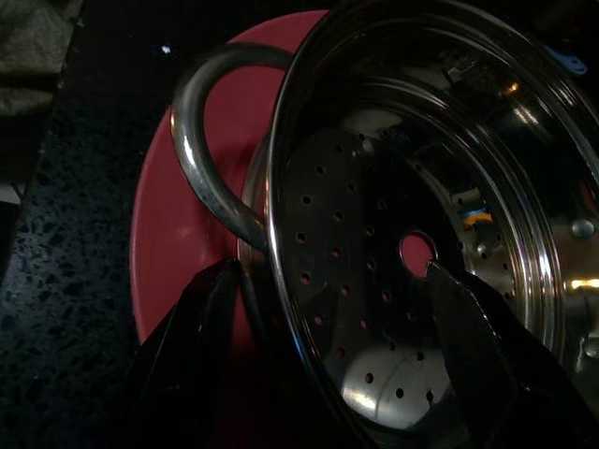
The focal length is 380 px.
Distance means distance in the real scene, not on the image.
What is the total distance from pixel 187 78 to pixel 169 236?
44 millimetres

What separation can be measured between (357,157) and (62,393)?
0.432 feet

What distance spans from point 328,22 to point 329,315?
0.312 ft

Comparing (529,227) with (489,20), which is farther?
(529,227)

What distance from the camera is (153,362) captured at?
6.9 centimetres

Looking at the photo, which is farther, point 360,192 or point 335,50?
point 360,192

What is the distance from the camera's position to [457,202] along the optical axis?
0.187 meters

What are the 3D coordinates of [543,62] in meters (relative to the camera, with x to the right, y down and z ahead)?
(0.097, -0.062, 0.155)

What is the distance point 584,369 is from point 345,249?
0.373 feet

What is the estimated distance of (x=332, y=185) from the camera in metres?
0.154

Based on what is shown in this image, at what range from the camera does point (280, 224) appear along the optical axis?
0.081m

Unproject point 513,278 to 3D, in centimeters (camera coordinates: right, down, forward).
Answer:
(9.9, 3.0, 17.9)

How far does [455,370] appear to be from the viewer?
0.089 metres

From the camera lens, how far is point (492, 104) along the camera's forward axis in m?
0.171

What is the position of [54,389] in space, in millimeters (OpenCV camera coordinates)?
(-67, 47, 101)

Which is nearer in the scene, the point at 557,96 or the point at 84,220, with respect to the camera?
the point at 84,220

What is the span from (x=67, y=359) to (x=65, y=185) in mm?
51

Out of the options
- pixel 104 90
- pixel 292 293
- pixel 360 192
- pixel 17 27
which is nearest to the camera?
pixel 292 293

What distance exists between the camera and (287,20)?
0.449 ft

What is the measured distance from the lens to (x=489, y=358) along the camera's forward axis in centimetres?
7.6

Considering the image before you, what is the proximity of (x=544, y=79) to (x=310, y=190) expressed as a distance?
10.9 centimetres

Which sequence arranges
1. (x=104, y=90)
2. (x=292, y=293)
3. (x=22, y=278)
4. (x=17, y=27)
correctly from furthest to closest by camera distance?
(x=17, y=27), (x=104, y=90), (x=22, y=278), (x=292, y=293)

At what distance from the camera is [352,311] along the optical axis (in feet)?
0.468
